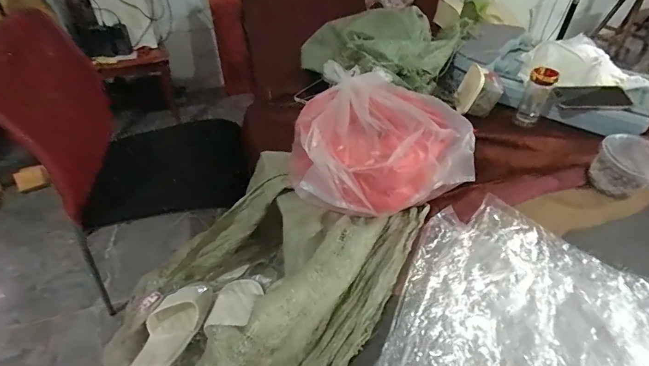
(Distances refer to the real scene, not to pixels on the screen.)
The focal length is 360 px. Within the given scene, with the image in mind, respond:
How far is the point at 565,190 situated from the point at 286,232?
1.739 ft

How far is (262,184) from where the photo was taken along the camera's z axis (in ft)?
2.379

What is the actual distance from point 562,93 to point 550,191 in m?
0.295

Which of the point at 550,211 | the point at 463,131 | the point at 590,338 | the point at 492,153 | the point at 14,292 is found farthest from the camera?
the point at 14,292

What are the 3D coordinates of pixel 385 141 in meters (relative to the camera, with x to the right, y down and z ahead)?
(0.104, -0.071, 0.614)

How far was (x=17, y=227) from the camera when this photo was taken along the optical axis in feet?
4.584

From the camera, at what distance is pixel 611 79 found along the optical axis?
2.763 ft

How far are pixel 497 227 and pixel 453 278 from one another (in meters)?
0.125

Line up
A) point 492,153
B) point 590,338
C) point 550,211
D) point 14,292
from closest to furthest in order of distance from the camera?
point 590,338 < point 550,211 < point 492,153 < point 14,292

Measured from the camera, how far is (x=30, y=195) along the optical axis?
4.724ft

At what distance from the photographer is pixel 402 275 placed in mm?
543

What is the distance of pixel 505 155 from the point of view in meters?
0.750

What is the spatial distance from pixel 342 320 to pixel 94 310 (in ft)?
3.314

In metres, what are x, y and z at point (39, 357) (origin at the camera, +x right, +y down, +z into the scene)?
(-0.837, 0.513, 1.061)

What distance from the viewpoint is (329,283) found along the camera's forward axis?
1.601ft

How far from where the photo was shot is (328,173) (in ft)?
1.930

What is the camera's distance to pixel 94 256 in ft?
4.139

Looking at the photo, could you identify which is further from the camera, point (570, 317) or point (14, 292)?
point (14, 292)

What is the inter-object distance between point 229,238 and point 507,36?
2.890ft

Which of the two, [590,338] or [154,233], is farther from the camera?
[154,233]

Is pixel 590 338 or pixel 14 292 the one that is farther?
pixel 14 292

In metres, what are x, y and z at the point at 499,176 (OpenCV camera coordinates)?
(0.341, -0.012, 0.702)

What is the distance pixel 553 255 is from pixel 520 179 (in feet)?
0.627
